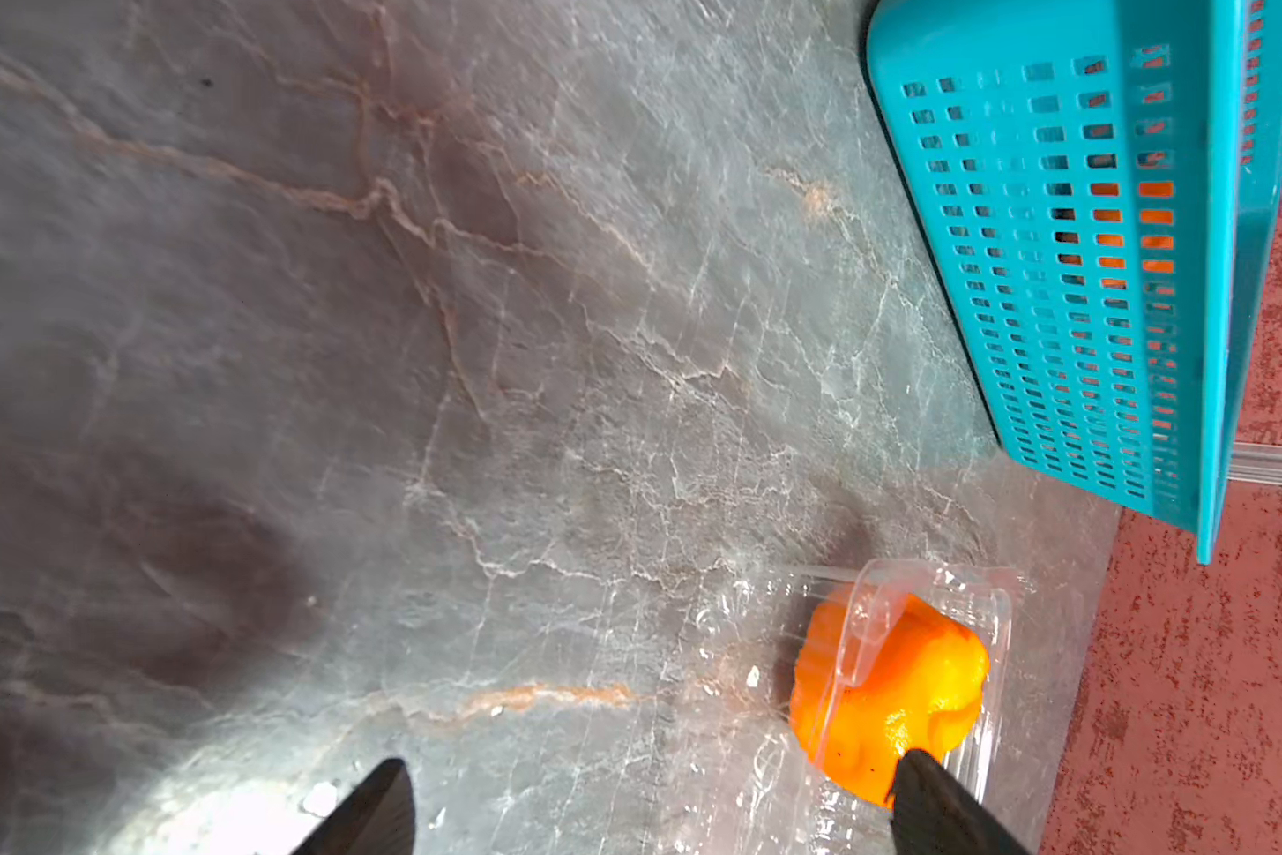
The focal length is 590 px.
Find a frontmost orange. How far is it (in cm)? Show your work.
Location: (917, 702)
Edges: (829, 775), (931, 607)
Size in the image = sqrt((931 - 829)^2 + (775 - 607)^2) = 197 px
Real size ≈ 7.0 cm
Distance from the camera = focal length * real size / size in the image = 590 * 7.0 / 197 = 21.0 cm
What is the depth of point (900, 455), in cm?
28.4
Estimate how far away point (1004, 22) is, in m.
0.172
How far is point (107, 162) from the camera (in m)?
0.086
